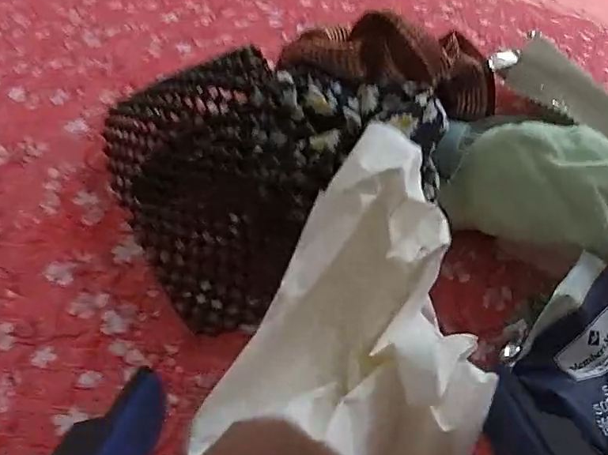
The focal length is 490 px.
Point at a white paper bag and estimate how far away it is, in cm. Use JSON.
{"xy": [333, 444], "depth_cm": 8.2}
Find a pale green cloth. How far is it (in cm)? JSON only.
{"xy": [534, 183], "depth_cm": 15.0}
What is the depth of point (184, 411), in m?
0.131
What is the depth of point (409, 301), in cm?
9.5
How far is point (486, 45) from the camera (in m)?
0.315
